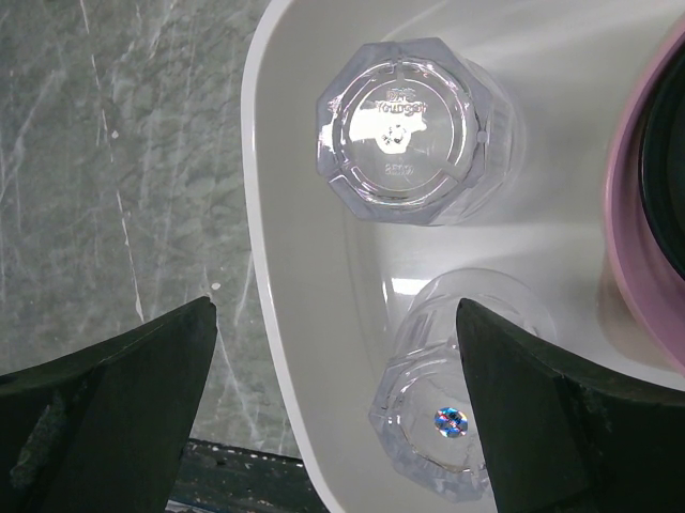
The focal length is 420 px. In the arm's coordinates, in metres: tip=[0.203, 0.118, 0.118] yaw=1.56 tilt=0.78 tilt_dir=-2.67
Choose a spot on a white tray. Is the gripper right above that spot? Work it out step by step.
White tray: pixel (338, 278)
Going straight down, the gripper lands at: (419, 253)
Offset right in the image ≈ -0.039 m
Offset up in the image ≈ -0.013 m
Image right, in the arm's axes = (cos(yaw), sin(yaw)) = (cos(1.56), sin(1.56)) = (0.011, 1.000)
Image up, in the arm's axes = (-sin(yaw), cos(yaw)) = (-1.000, 0.011)
Move = offset right * image right + offset up * image up = -0.039 * (0.011, 1.000) + (-0.013) * (-1.000, 0.011) = (0.013, -0.039) m
New position = tip + move = (0.203, 0.118) + (0.013, -0.039) = (0.216, 0.079) m
Length of the move = sqrt(0.013^2 + (-0.039)^2) = 0.041 m
Lined up (within 0.02 m)? 0.041 >= 0.02, so no
